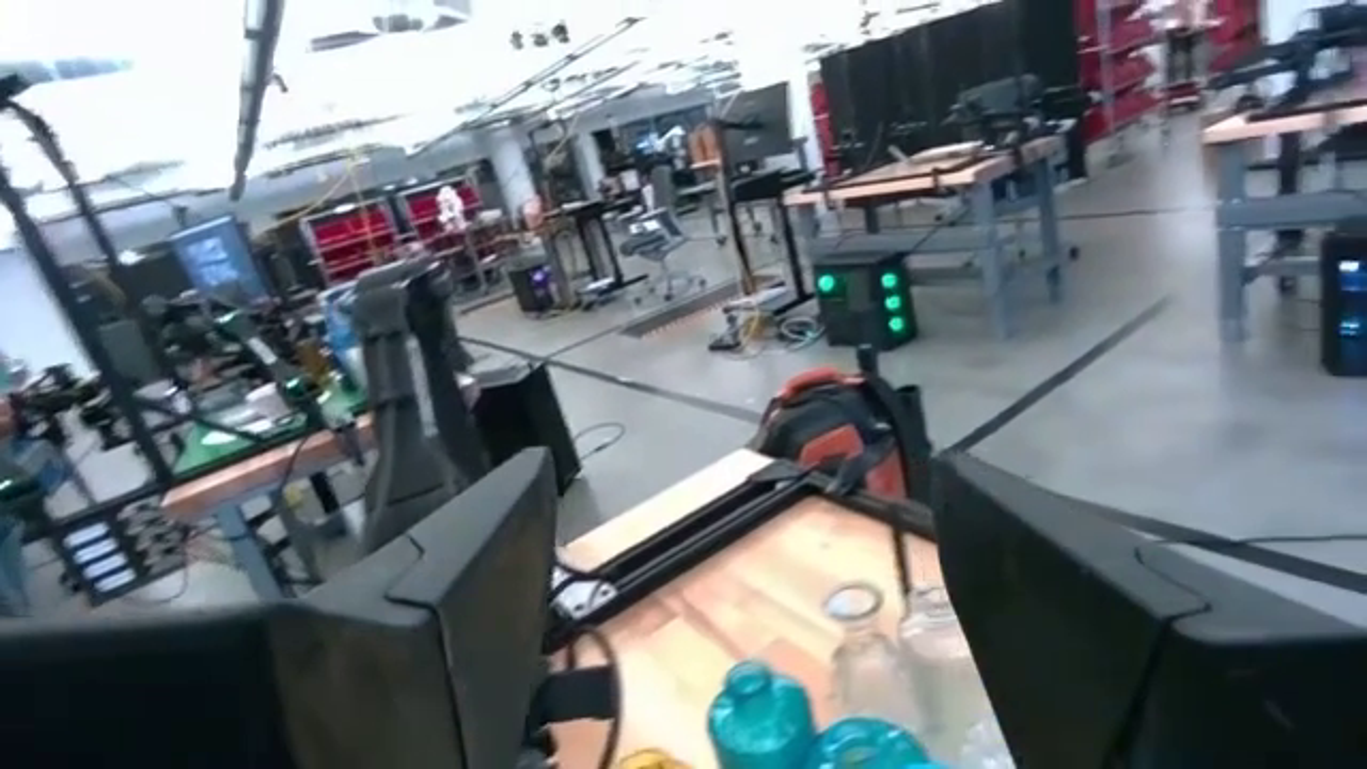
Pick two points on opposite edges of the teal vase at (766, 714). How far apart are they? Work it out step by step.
Actual span ≈ 5.9 cm
Endpoints: (710, 714), (810, 714)
Span in pixels = 810 − 710 = 100 px
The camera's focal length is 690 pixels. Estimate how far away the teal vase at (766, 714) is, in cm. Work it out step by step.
Depth = focal length × actual span ÷ span in pixels = 690 × 5.9 ÷ 100 = 40.7 cm
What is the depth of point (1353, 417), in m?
2.244
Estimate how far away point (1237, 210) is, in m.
2.803
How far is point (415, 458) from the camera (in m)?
0.481
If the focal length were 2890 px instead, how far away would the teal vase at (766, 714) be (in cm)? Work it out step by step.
Depth = focal length × actual span ÷ span in pixels = 2890 × 5.9 ÷ 100 = 170.5 cm
